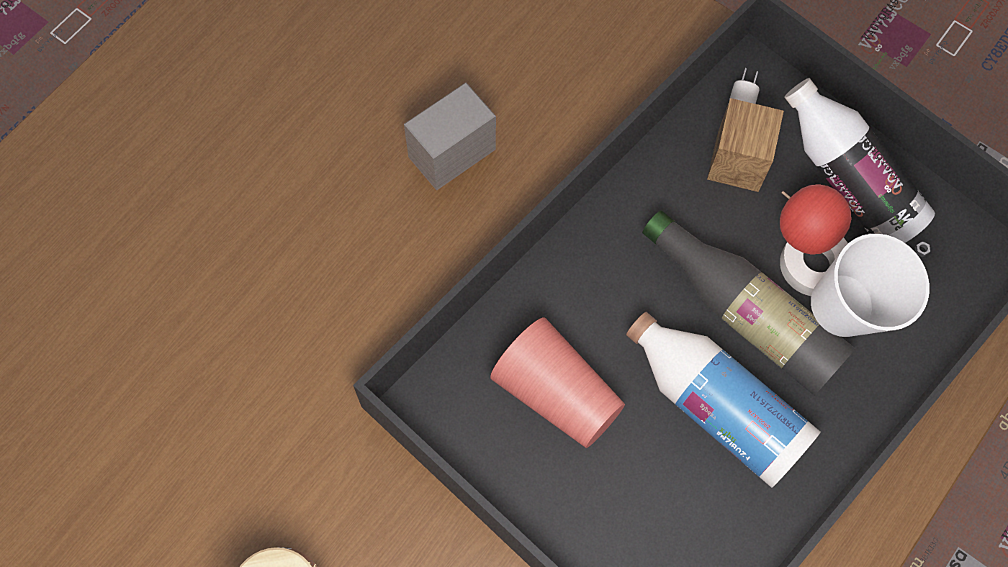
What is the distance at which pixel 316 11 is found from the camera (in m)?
1.328

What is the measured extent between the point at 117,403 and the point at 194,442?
0.291 ft

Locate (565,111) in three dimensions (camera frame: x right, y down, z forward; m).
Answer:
(0.066, -0.185, 1.285)

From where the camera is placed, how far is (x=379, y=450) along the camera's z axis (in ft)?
3.766

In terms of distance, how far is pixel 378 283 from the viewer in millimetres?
1211

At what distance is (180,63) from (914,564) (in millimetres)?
1358

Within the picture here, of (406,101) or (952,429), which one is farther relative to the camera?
(406,101)

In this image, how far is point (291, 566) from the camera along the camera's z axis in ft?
3.240

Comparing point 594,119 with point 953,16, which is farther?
point 953,16

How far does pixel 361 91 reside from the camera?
1.292m

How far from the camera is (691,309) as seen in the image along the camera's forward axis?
120.0cm

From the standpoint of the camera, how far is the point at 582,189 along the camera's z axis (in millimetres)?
1223

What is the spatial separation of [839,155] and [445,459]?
48.3 cm

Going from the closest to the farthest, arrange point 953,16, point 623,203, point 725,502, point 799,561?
point 799,561 → point 725,502 → point 623,203 → point 953,16

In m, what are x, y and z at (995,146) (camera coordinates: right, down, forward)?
(0.896, -0.250, 2.172)

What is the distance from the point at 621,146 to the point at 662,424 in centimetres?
29.0

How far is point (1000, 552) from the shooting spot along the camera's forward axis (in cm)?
190.6
